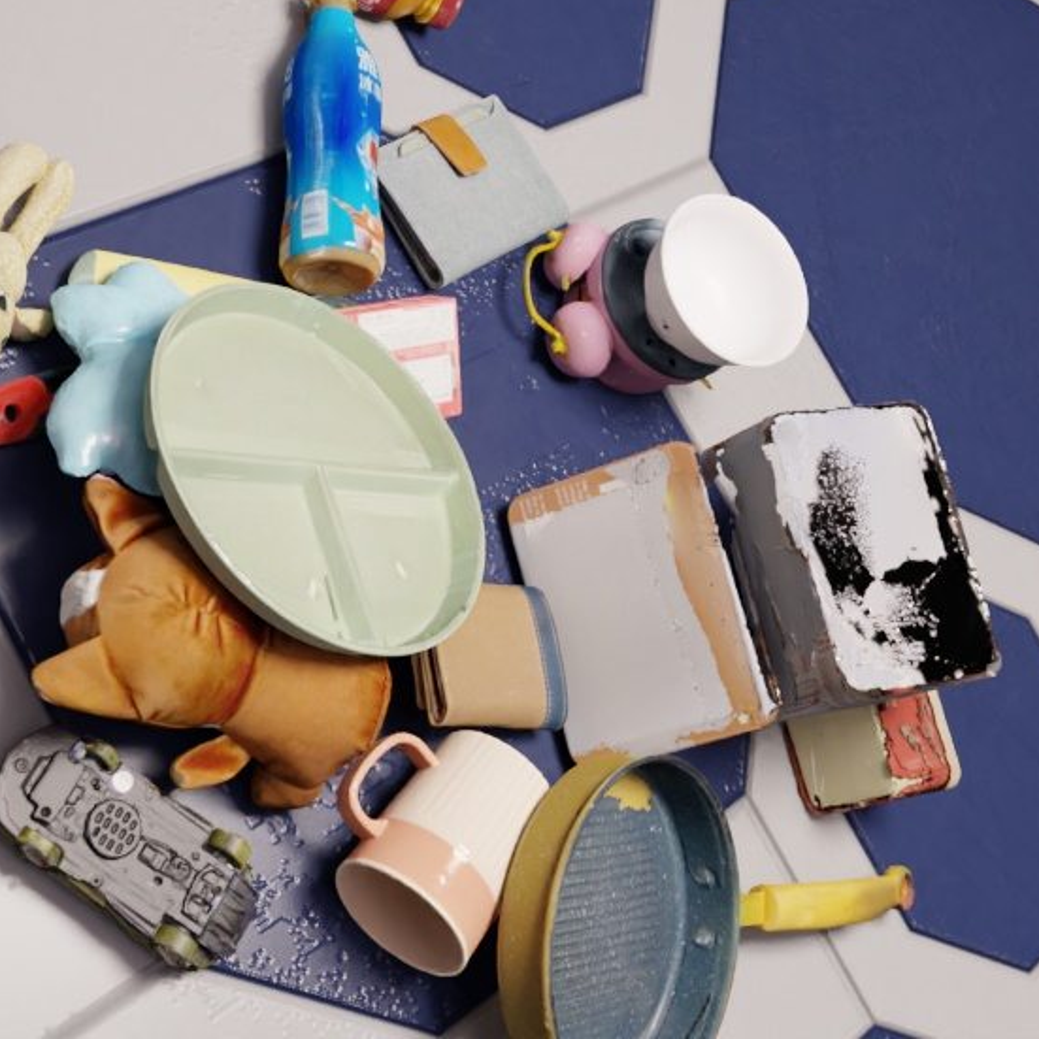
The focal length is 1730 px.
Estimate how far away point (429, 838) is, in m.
0.909
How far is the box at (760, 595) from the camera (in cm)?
104.1
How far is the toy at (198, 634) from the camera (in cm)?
90.7
